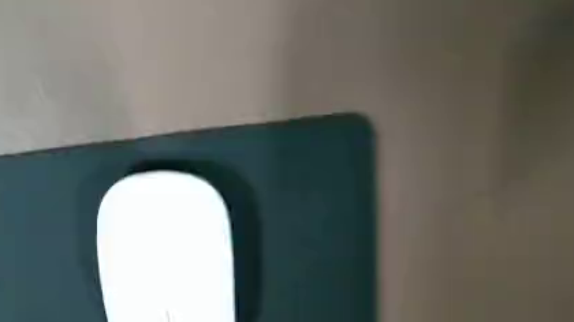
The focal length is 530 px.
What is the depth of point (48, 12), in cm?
20.8
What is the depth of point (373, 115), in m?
0.220
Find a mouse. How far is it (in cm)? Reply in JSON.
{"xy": [168, 270], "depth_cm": 23.9}
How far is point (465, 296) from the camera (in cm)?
25.8
